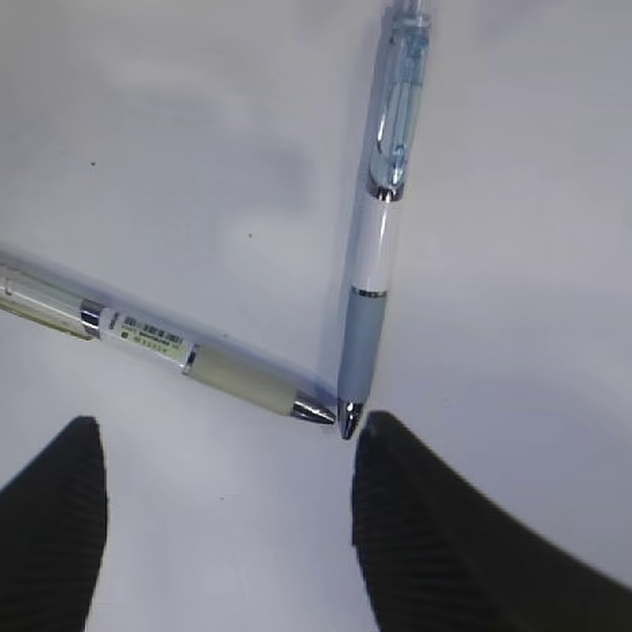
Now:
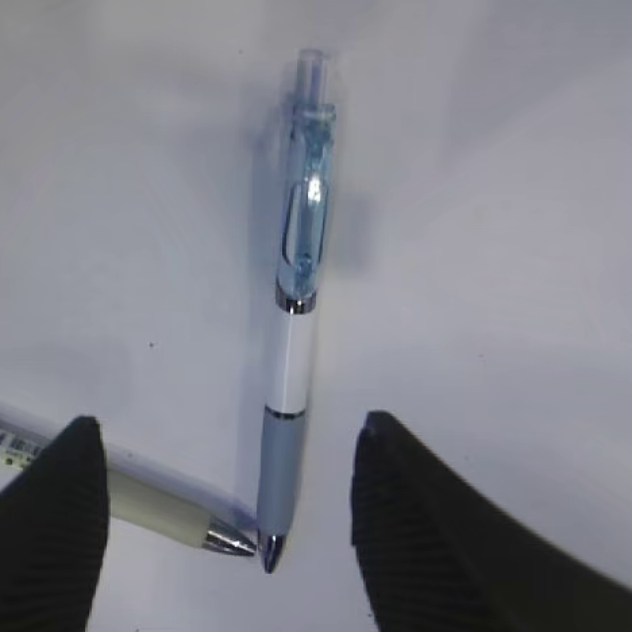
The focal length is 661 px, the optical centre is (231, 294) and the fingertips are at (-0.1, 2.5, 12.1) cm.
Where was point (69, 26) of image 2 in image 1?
out of view
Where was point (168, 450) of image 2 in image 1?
[258, 331]
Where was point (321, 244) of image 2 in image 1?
[411, 139]
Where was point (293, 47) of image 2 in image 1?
out of view
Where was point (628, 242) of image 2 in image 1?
out of view
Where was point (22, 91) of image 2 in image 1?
out of view
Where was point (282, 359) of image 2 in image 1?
[370, 244]
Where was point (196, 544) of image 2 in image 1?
[284, 412]
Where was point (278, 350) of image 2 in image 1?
[366, 236]
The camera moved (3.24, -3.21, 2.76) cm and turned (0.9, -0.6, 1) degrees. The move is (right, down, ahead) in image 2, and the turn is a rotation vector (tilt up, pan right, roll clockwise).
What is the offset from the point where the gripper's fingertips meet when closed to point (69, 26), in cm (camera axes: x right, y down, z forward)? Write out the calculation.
In image 1: out of view, so can't triangulate
Estimated depth ≈ 17.2 cm
Right of the camera = (x − centre x) × depth ÷ focal length = (69 − 231) × 17.2 ÷ 661 = -4.2 cm
Down from the camera = (y − centre y) × depth ÷ focal length = (26 − 294) × 17.2 ÷ 661 = -7.0 cm
Offset = (right, down, depth) − fingertips = (-4.2, -7.0, 17.2) − (-0.1, 2.5, 12.1) = (-4.1, -9.5, 5.1) cm
Between the fingers? no
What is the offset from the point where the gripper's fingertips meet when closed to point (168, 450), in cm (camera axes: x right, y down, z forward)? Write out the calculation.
In image 1: (258, 331)
Lens distortion: small
With the camera's turn undone = (258, 331) rotated by (-0.9, 0.6, -1) degrees = (266, 341)
Disparity in y = 341 − 450 = -109 px
Pixels from centre = 341 − 294 = 47 px
Depth = (focal length × move down − pixels from centre × move ahead) ÷ disparity = (661 × (-3.21) − 47 × 2.76) ÷ (-109) = (-2121.81 − 129.72) ÷ (-109) = -2251.53 ÷ (-109) = 20.7 cm
Right of the camera = (x − centre x) × depth ÷ focal length = (168 − 231) × 20.7 ÷ 661 = -2.0 cm
Down from the camera = (y − centre y) × depth ÷ focal length = (450 − 294) × 20.7 ÷ 661 = 4.9 cm
Offset = (right, down, depth) − fingertips = (-2.0, 4.9, 20.7) − (-0.1, 2.5, 12.1) = (-1.9, 2.4, 8.6) cm
Between the fingers? no
